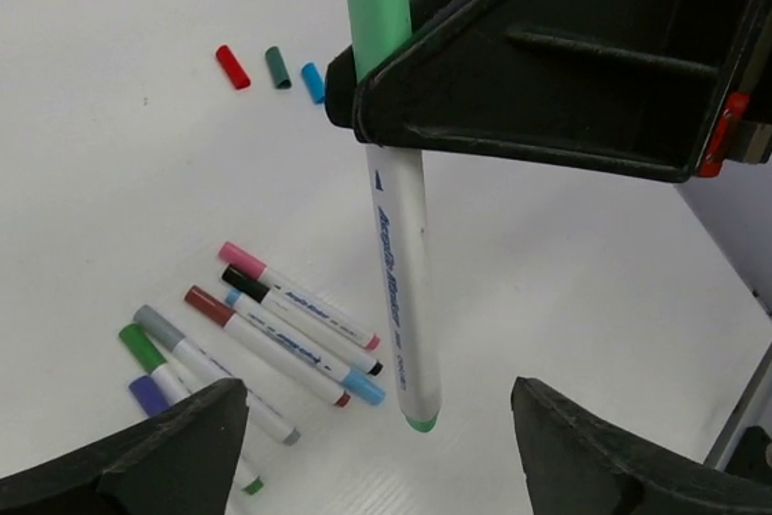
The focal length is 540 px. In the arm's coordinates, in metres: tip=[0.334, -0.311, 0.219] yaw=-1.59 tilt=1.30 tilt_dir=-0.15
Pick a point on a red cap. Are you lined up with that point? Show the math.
Red cap: at (197, 296)
Going straight down, the gripper lands at: (249, 469)
Error right in the picture ~ -0.043 m
Error up in the picture ~ 0.102 m
Picture right, in the arm's axes = (cos(yaw), sin(yaw)) = (cos(-1.59), sin(-1.59)) = (-0.019, -1.000)
Picture up, in the arm's axes = (-sin(yaw), cos(yaw)) = (1.000, -0.019)
Move = error right * picture right + error up * picture up = -0.043 * (-0.019, -1.000) + 0.102 * (1.000, -0.019) = (0.103, 0.041) m
Target = tip + move = (0.334, -0.311) + (0.103, 0.041) = (0.437, -0.270) m
Length of the move = sqrt(0.103**2 + 0.041**2) = 0.111 m
Lined up (within 0.02 m)? 0.111 >= 0.02, so no
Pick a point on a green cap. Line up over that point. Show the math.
Green cap: at (139, 344)
Going straight down, the gripper lands at: (249, 469)
Error right in the picture ~ -0.070 m
Error up in the picture ~ 0.067 m
Picture right, in the arm's axes = (cos(yaw), sin(yaw)) = (cos(-1.59), sin(-1.59)) = (-0.019, -1.000)
Picture up, in the arm's axes = (-sin(yaw), cos(yaw)) = (1.000, -0.019)
Move = error right * picture right + error up * picture up = -0.070 * (-0.019, -1.000) + 0.067 * (1.000, -0.019) = (0.068, 0.069) m
Target = tip + move = (0.334, -0.311) + (0.068, 0.069) = (0.402, -0.242) m
Length of the move = sqrt(0.068**2 + 0.069**2) = 0.097 m
Lined up already (within 0.02 m)? 0.097 >= 0.02, so no
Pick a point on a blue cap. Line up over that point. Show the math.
Blue cap: at (357, 382)
Going straight down, the gripper lands at: (249, 469)
Error right in the picture ~ 0.065 m
Error up in the picture ~ 0.060 m
Picture right, in the arm's axes = (cos(yaw), sin(yaw)) = (cos(-1.59), sin(-1.59)) = (-0.019, -1.000)
Picture up, in the arm's axes = (-sin(yaw), cos(yaw)) = (1.000, -0.019)
Move = error right * picture right + error up * picture up = 0.065 * (-0.019, -1.000) + 0.060 * (1.000, -0.019) = (0.059, -0.066) m
Target = tip + move = (0.334, -0.311) + (0.059, -0.066) = (0.393, -0.377) m
Length of the move = sqrt(0.059**2 + (-0.066)**2) = 0.089 m
Lined up already (within 0.02 m)? 0.089 >= 0.02, so no
